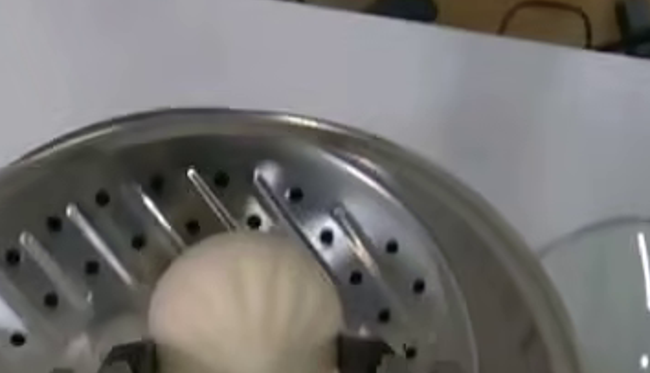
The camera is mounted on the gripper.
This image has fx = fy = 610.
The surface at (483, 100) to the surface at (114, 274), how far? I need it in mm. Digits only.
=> 317
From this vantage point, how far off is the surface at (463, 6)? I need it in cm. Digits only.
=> 128.0
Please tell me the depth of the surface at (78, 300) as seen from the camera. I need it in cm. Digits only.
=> 25.2
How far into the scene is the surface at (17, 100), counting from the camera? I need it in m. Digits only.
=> 0.369
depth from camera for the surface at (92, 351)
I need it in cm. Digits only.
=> 25.6
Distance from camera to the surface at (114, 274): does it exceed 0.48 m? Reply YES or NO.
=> NO
